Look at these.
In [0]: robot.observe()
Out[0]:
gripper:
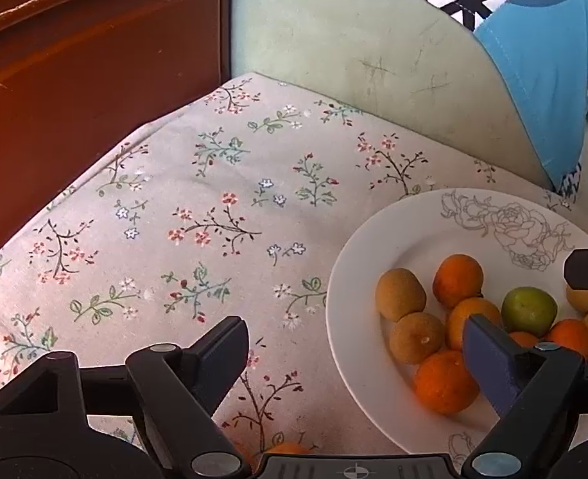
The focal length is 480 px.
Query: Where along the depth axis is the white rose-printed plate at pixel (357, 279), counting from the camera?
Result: 10.7 inches
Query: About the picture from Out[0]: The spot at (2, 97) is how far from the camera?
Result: 10.0 inches
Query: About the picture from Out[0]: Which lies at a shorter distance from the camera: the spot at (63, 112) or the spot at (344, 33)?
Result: The spot at (63, 112)
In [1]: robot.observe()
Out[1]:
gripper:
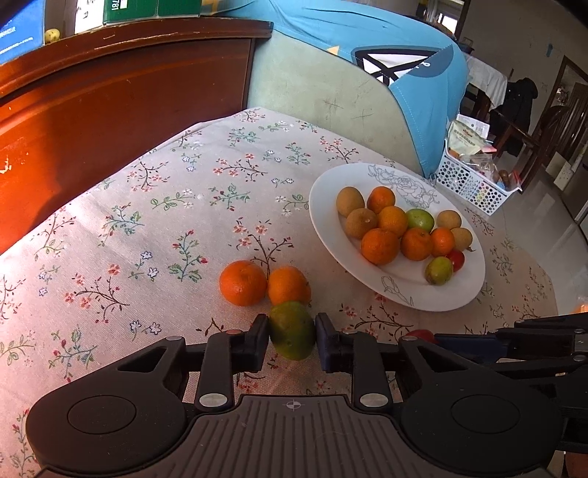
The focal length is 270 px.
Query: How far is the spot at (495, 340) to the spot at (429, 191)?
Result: 9.2 inches
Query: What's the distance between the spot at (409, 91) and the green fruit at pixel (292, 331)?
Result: 13.0 inches
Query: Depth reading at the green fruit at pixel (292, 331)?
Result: 5.6 inches
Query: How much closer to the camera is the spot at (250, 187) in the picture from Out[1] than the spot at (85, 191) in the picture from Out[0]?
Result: 1.9 inches
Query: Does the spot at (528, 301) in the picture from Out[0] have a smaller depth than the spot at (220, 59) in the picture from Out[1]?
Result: Yes
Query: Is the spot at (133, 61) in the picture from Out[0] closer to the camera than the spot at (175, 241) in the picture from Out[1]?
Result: No
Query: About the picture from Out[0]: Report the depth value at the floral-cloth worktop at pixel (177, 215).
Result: 12.6 inches
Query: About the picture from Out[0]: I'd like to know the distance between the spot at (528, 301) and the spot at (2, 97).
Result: 13.3 inches
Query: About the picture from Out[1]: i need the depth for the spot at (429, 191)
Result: 12.4 inches
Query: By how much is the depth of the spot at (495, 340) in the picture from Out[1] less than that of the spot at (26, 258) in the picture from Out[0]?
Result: 6.2 inches
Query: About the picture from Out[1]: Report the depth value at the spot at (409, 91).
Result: 11.5 inches
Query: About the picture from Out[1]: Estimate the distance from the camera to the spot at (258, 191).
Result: 10.9 inches
